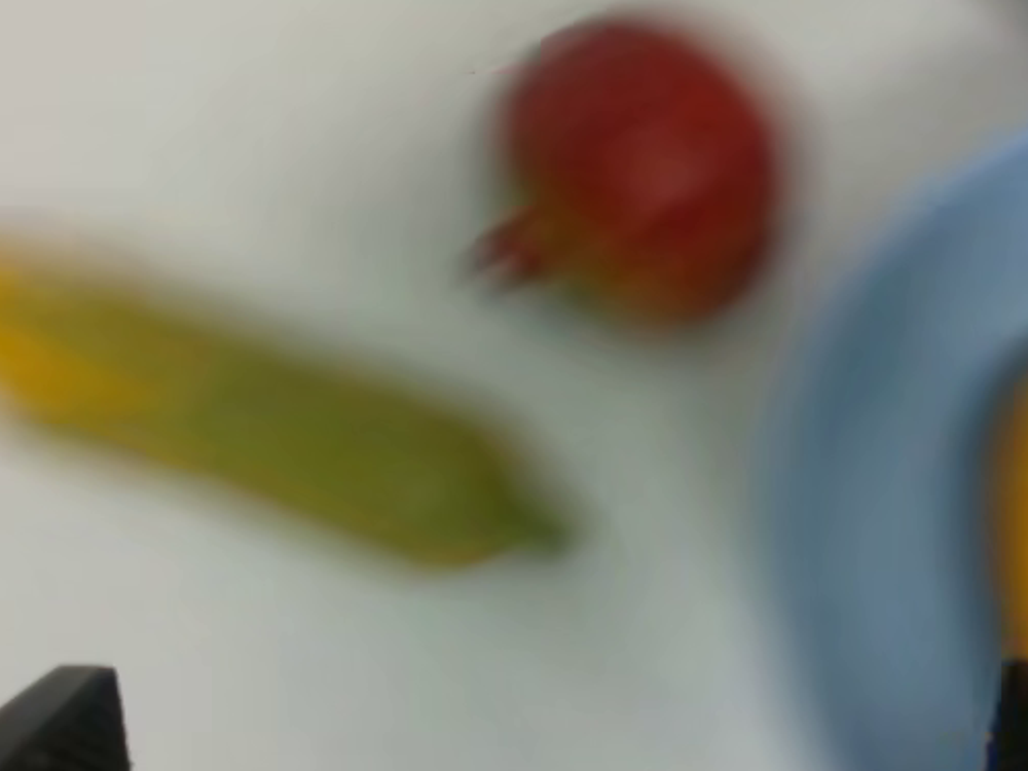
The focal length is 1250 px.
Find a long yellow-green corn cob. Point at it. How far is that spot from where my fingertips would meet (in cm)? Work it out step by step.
Where the fingertips would meet: pixel (571, 749), depth ≈ 12.0 cm
Long yellow-green corn cob: pixel (114, 364), depth ≈ 29.6 cm
Ahead = object depth - fingertip depth = 29.6 - 12.0 = 17.6 cm
Right of the fingertips ≈ -10.4 cm
Down from the fingertips ≈ -4.7 cm
Distance = √(ahead² + right² + down²) = √(17.6² + (-10.4)² + (-4.7)²) = 21.0 cm
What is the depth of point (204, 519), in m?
0.307
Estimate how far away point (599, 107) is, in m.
0.263
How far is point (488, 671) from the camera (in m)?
0.303
